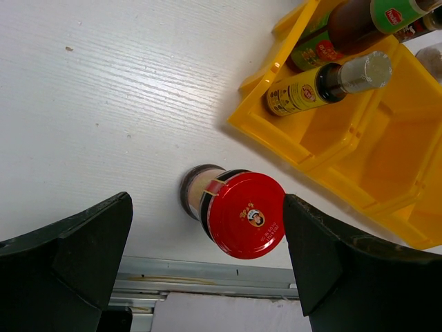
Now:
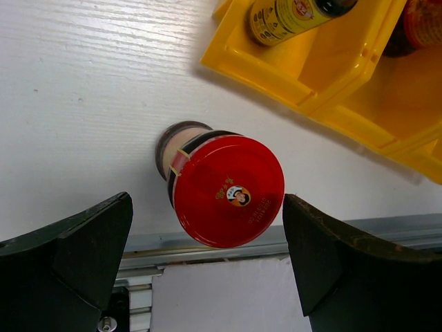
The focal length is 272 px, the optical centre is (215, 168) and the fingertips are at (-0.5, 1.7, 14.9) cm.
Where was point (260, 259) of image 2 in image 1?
[254, 298]
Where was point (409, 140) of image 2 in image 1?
[387, 204]
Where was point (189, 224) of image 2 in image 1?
[218, 235]
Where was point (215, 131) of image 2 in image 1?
[240, 169]
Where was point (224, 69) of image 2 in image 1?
[244, 128]
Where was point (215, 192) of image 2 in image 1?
[240, 212]
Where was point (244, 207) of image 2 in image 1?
[259, 227]
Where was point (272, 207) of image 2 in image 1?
[279, 231]
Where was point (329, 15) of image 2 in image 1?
[326, 101]
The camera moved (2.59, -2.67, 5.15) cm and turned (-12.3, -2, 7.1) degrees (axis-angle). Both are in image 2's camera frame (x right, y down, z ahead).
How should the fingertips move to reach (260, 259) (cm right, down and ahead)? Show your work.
Same point in image 1: (254, 298)
Lens distortion: small
Without the rotation = (254, 298) rotated by (12.3, 2, -7.1) degrees = (272, 227)
Parallax in y = 227 − 259 = -32 px
Pixels from centre = 227 − 168 = 59 px
Depth = (focal length × move down − pixels from centre × move ahead) / parallax = (272 × (-2.67) − 59 × 5.15) / (-32) = (-726.24 − 303.85) / (-32) = -1030.09 / (-32) = 32.2 cm
Right of the camera = (x − centre x) × depth / focal length = (260 − 215) × 32.2 / 272 = 5.3 cm
Down from the camera = (y − centre y) × depth / focal length = (259 − 168) × 32.2 / 272 = 10.8 cm
Offset = (right, down, depth) − fingertips = (5.3, 10.8, 32.2) − (-0.5, 1.7, 14.9) = (5.8, 9.1, 17.3) cm
Between the fingers? no
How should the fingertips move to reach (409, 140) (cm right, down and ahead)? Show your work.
Same point in image 1: (387, 204)
Lens distortion: small
Without the rotation = (387, 204) rotated by (12.3, 2, -7.1) degrees = (401, 123)
Parallax in y = 123 − 140 = -17 px
Pixels from centre = 123 − 168 = -45 px
Depth = (focal length × move down − pixels from centre × move ahead) / parallax = (272 × (-2.67) − (-45) × 5.15) / (-17) = (-726.24 − (-231.75)) / (-17) = -494.49 / (-17) = 29.1 cm
Right of the camera ≈ 21.1 cm
Down from the camera ≈ -3.0 cm
Offset = (right, down, depth) − fingertips = (21.1, -3.0, 29.1) − (-0.5, 1.7, 14.9) = (21.6, -4.7, 14.2) cm
Between the fingers? no
